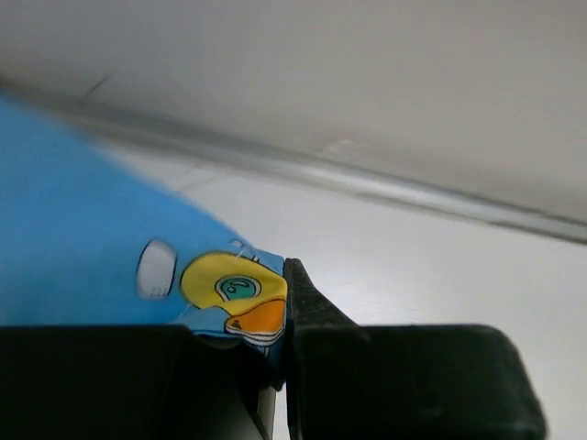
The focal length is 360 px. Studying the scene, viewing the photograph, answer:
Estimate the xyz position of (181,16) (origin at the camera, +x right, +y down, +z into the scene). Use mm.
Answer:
(-84, -153, 261)

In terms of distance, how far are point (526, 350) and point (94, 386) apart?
499 mm

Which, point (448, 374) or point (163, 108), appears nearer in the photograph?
point (448, 374)

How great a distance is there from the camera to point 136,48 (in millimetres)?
297

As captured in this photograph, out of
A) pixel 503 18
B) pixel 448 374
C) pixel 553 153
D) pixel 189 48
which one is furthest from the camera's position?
pixel 553 153

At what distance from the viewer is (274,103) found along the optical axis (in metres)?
0.344

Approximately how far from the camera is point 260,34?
0.882 ft

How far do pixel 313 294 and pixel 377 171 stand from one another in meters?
0.361

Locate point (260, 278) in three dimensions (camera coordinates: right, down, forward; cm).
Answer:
(-1.1, 1.7, 11.5)

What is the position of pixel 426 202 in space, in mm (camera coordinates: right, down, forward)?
(161, -29, 443)

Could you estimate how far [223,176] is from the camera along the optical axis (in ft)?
1.264

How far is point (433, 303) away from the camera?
1.323 feet

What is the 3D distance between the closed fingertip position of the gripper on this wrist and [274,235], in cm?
23.2

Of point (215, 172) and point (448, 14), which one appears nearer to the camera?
point (448, 14)

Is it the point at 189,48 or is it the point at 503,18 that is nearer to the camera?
the point at 503,18

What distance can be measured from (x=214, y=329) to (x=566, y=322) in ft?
1.714

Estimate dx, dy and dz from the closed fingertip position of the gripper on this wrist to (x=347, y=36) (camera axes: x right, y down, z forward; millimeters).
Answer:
(43, -154, 111)

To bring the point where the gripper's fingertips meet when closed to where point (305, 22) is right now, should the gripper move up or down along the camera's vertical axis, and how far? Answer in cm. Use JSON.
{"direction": "up", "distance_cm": 16.1}

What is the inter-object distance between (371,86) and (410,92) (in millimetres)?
34

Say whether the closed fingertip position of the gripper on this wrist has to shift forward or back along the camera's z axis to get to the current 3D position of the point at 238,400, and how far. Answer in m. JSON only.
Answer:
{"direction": "back", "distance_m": 0.090}

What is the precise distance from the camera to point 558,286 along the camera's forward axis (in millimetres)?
458

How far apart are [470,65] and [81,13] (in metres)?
0.299

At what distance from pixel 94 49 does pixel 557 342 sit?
58.4cm

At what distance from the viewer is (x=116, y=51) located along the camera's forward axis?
30.3 cm

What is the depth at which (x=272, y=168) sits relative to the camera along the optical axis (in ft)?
1.322

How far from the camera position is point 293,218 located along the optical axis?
1.285 feet

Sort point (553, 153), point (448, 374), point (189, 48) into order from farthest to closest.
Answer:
1. point (553, 153)
2. point (189, 48)
3. point (448, 374)
